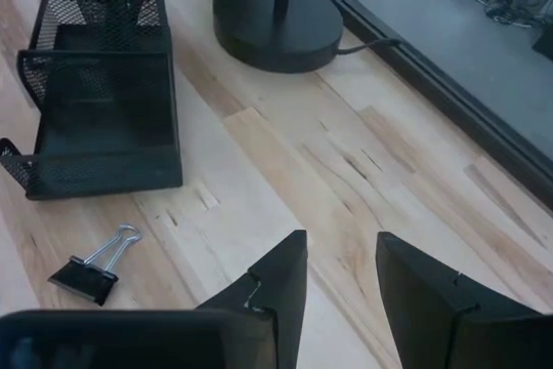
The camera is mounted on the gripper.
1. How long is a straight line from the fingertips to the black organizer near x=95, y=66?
273 millimetres away.
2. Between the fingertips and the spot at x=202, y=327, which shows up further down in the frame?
The spot at x=202, y=327 is further down in the frame.
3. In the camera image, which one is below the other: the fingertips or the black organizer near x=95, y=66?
The fingertips appear below the black organizer near x=95, y=66 in the camera image.
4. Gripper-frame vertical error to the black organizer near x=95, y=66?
It's 53 millimetres up in the gripper's frame.
